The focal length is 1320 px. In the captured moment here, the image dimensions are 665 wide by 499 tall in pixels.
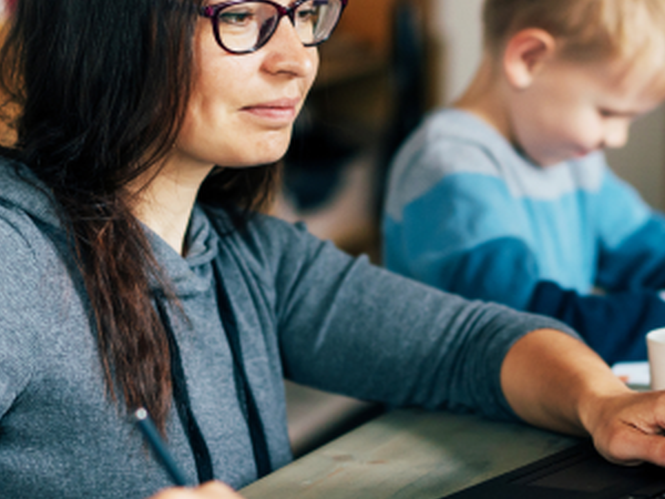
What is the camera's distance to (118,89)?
2.95ft

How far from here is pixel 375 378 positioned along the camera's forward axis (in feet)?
3.62

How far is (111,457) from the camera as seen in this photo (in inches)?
36.0

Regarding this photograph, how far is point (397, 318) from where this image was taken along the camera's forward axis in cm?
111

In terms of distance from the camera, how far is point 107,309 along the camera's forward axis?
0.89 m

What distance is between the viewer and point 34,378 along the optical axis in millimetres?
857

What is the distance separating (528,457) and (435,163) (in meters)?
0.51

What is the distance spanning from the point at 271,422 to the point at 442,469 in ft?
0.57

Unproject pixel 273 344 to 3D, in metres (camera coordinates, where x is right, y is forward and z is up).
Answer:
(-0.05, 1.11, -0.08)

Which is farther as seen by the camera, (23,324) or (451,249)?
(451,249)

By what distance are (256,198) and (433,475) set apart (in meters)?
0.33

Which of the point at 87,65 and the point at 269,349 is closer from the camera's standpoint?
the point at 87,65

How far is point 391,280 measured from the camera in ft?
3.74

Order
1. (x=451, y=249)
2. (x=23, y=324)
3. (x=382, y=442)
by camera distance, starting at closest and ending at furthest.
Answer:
(x=23, y=324)
(x=382, y=442)
(x=451, y=249)

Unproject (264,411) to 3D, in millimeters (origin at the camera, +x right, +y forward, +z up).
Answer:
(-53, 1053, -128)

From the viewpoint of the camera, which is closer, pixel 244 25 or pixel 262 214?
pixel 244 25

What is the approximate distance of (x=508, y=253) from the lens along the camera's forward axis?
1303mm

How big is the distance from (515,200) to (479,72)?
170 millimetres

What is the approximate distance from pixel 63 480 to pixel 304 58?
1.10ft

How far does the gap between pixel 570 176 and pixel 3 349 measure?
3.10ft

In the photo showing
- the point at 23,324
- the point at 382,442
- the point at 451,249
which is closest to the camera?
the point at 23,324

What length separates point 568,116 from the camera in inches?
56.2

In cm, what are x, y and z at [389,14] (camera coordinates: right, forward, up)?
(11, 263, 47)
